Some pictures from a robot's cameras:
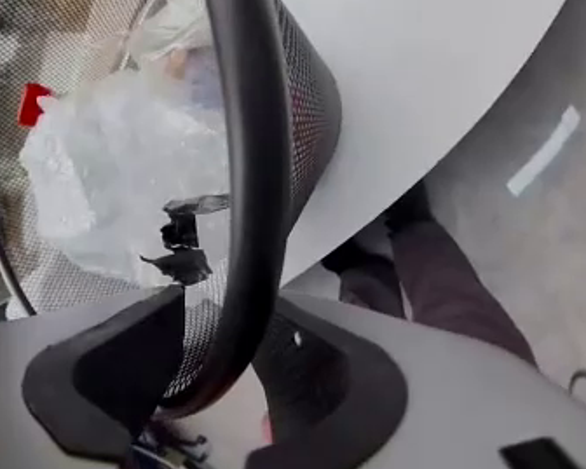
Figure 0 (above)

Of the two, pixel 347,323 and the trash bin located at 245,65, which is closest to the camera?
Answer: the trash bin located at 245,65
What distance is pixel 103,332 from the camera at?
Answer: 63 mm
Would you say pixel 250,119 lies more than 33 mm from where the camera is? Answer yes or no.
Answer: yes
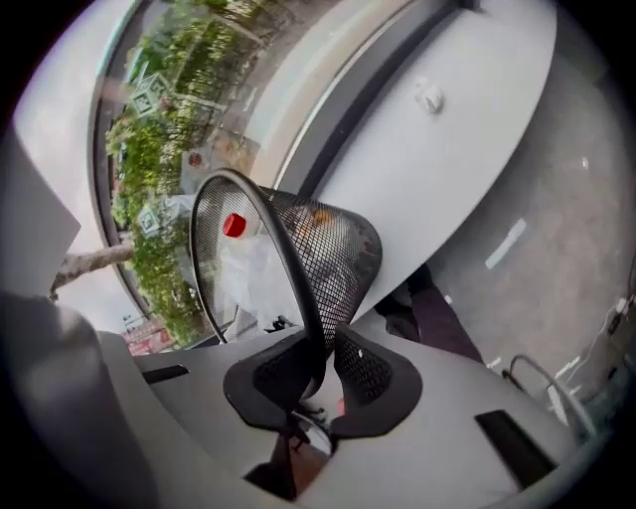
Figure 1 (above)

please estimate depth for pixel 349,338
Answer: 82 mm
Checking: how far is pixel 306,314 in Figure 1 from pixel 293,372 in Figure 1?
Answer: 36 mm
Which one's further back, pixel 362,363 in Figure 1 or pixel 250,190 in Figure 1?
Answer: pixel 250,190 in Figure 1
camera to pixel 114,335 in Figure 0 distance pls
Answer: 63 mm
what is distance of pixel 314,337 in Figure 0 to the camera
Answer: 80 mm
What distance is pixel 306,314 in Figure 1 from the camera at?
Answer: 86 mm
